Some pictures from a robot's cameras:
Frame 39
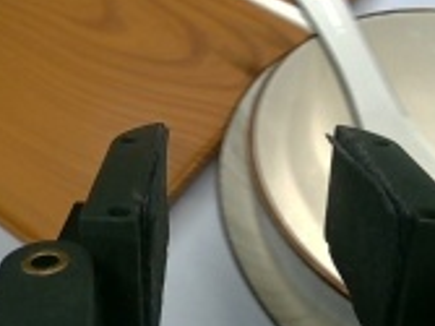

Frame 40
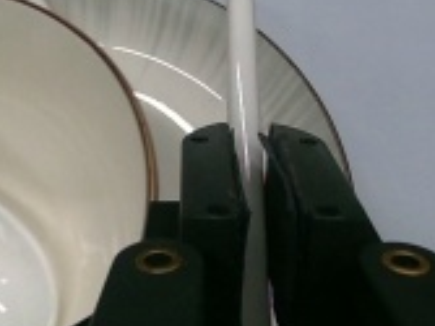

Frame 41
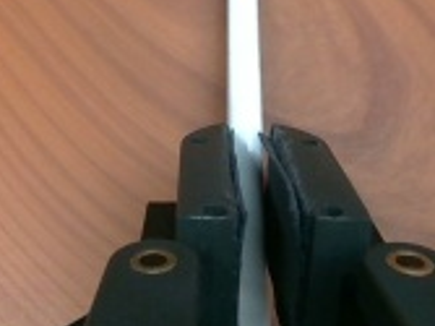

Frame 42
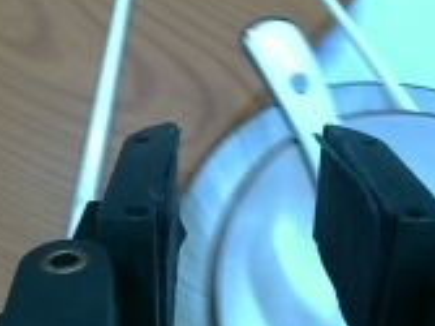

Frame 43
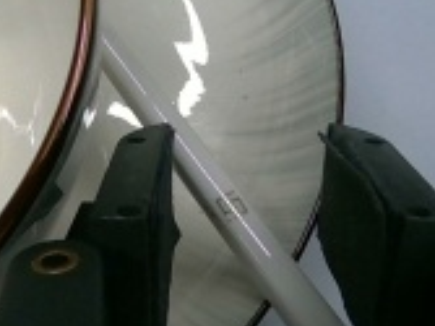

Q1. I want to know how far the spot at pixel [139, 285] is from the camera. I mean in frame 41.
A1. 0.067 m.

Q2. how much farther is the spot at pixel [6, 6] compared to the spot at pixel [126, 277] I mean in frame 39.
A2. 0.229 m.

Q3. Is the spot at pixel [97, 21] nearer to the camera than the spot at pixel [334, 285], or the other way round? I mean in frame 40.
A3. The spot at pixel [334, 285].

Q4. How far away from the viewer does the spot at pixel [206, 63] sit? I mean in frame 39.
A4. 0.276 m.

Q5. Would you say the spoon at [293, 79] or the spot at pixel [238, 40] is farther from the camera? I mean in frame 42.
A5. The spot at pixel [238, 40].

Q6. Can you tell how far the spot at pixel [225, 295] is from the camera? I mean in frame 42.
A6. 0.129 m.

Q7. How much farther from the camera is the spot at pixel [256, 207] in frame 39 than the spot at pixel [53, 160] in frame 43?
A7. 0.097 m.

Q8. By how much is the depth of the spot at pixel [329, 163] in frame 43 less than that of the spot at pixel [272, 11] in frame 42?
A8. 0.187 m.

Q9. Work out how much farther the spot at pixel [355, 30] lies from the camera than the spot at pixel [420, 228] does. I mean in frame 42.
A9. 0.210 m.

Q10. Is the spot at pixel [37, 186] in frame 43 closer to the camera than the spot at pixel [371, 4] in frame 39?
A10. Yes.

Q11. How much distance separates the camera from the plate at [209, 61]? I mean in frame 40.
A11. 0.193 m.

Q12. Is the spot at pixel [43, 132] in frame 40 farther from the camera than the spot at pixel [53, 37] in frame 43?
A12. Yes.

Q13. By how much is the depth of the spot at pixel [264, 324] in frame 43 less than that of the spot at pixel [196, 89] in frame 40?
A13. 0.058 m.

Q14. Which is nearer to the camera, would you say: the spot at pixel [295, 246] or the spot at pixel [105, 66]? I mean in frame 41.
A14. The spot at pixel [295, 246].

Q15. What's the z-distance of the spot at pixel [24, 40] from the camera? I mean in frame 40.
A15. 0.137 m.

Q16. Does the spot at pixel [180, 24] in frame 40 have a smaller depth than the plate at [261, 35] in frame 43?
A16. No.

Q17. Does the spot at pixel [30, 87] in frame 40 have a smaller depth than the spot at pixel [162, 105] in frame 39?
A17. Yes.

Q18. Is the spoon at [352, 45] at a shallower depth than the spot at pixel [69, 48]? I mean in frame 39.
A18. Yes.

